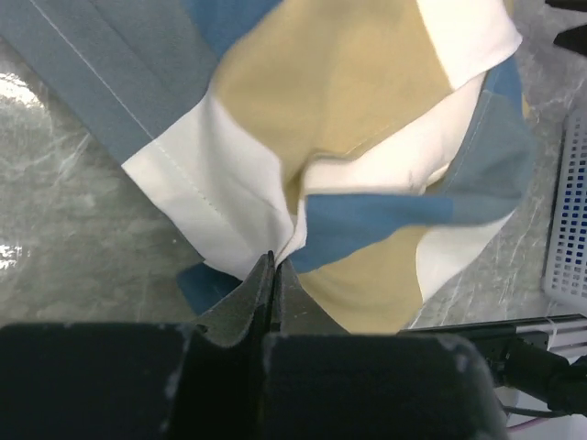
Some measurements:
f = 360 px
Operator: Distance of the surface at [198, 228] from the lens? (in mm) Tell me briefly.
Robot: The camera is 201 millimetres from the surface at [198, 228].
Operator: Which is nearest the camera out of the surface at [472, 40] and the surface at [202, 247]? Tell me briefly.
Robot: The surface at [202, 247] is nearer.
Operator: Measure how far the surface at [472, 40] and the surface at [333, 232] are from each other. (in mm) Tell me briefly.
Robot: About 170 millimetres apart.
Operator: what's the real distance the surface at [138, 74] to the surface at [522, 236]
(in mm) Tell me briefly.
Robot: It comes to 515 millimetres.
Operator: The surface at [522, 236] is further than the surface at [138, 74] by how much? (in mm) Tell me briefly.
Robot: Approximately 306 millimetres.
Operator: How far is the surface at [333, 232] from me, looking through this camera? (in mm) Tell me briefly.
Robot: I'd say 214 millimetres.
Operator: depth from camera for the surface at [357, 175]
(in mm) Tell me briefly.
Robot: Its depth is about 215 millimetres.
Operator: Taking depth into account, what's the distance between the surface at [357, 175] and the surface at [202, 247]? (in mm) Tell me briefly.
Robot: The distance is about 100 millimetres.
